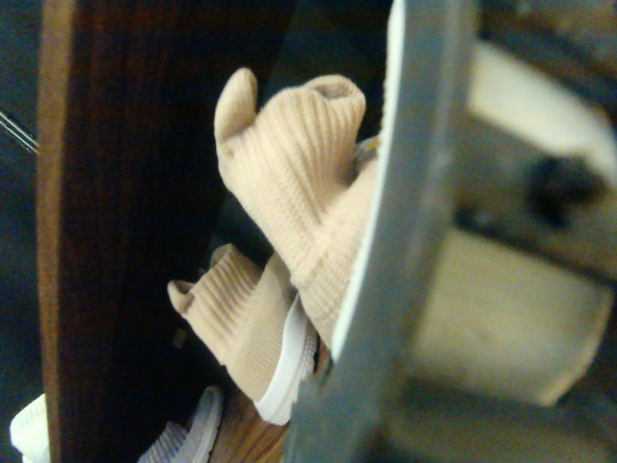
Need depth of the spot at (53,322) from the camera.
13.4 centimeters
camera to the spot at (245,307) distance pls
14.0 centimeters
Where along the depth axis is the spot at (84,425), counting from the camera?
20.3 centimeters
